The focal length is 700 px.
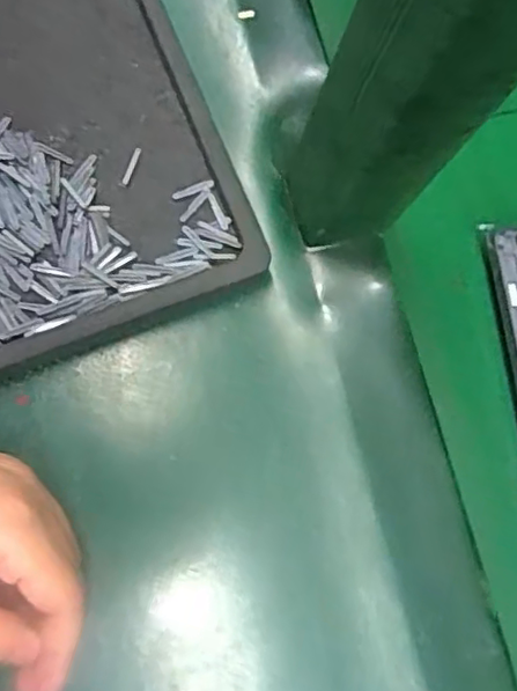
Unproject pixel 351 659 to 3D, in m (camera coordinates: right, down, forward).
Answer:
(0.038, 0.135, 0.311)

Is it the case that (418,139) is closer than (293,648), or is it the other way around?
(418,139)

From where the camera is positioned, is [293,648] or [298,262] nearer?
[293,648]

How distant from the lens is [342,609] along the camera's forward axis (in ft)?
1.033

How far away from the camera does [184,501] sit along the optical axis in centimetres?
32.3

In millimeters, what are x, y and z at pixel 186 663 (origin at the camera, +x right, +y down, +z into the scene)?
(-32, 138, 306)

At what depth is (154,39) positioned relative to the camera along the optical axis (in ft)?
1.155

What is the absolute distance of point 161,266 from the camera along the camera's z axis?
1.072 feet

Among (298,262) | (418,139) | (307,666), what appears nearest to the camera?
(418,139)

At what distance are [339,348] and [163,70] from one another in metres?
0.167

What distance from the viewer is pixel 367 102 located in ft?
0.758

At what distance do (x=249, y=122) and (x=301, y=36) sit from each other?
0.059 meters

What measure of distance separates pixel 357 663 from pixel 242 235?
19.8 centimetres

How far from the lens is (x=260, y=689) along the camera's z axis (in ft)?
1.005

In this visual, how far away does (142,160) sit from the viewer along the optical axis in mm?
340

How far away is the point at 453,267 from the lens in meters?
0.363

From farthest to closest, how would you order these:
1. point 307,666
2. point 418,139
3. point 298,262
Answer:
point 298,262, point 307,666, point 418,139

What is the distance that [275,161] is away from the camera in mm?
354

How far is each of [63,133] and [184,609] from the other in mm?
232

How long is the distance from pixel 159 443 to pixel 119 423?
0.069 feet

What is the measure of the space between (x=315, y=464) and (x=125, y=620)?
11.0 centimetres

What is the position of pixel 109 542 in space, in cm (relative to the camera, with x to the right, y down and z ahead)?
(-6.9, 8.9, 31.3)

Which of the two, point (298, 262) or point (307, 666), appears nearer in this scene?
point (307, 666)
